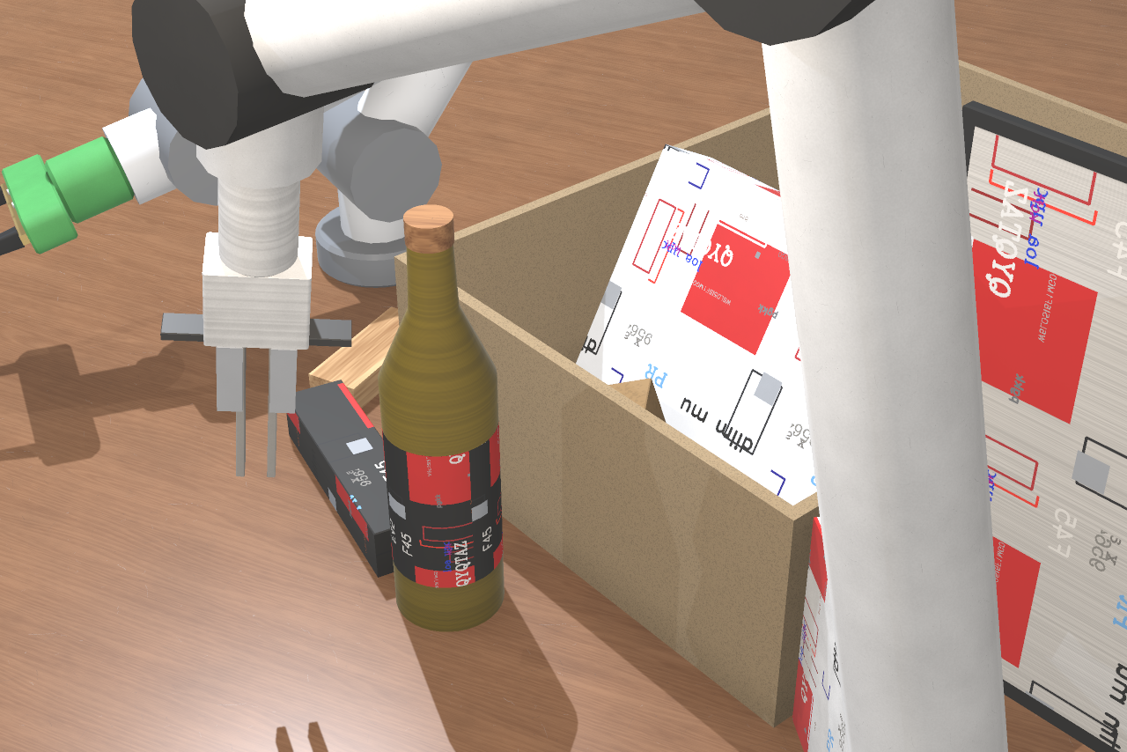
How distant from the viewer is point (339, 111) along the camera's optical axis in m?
1.456

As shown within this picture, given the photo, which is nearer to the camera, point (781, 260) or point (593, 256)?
point (781, 260)

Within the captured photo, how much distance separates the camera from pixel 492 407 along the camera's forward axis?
40.69 inches

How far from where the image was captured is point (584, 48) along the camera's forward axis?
6.360 ft

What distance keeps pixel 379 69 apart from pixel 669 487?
1.297 ft

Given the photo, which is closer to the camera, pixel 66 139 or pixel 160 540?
pixel 160 540

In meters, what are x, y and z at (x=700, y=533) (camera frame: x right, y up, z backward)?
(0.086, -0.098, -1.019)

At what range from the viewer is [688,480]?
1.008 meters

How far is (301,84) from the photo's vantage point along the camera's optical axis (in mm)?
770

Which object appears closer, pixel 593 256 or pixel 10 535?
pixel 10 535

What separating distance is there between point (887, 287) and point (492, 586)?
58.9 cm

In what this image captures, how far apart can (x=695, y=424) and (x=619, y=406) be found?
0.193m

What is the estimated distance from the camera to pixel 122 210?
1609mm

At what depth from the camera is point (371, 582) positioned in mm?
1152

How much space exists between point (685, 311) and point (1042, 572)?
412 mm

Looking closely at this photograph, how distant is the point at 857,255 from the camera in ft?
1.861

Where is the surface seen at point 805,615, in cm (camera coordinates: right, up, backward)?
(14.7, -14.6, -98.6)
